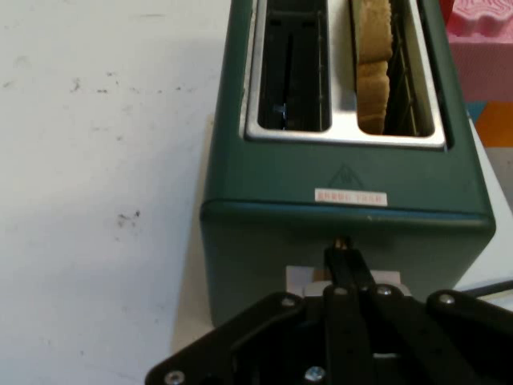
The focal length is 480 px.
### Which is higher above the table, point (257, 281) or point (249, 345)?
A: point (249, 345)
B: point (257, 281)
A

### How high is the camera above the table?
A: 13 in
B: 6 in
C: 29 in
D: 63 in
A

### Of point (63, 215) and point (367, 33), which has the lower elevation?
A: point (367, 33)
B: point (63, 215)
B

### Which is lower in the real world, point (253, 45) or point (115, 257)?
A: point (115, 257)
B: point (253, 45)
A

